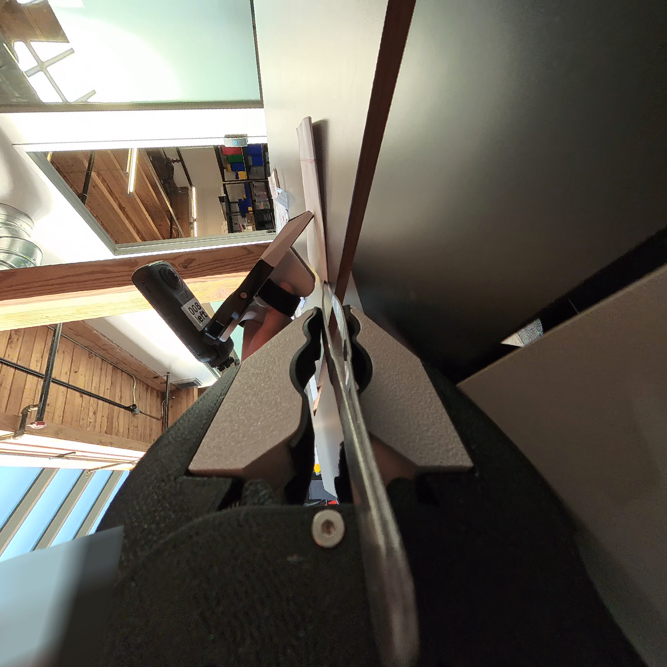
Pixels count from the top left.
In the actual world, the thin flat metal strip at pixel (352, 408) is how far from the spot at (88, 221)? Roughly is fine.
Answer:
303 cm
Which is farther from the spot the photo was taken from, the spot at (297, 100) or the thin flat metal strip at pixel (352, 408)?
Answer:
the spot at (297, 100)
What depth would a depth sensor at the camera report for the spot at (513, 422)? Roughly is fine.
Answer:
7 cm
